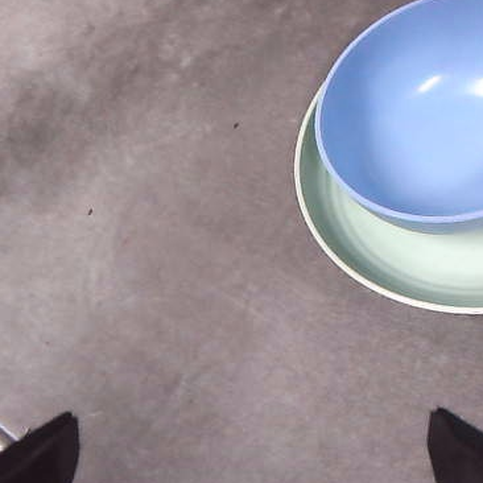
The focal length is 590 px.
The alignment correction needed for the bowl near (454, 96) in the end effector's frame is 12.3 cm right and 4.8 cm up.
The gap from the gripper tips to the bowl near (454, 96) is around 30.9 cm.
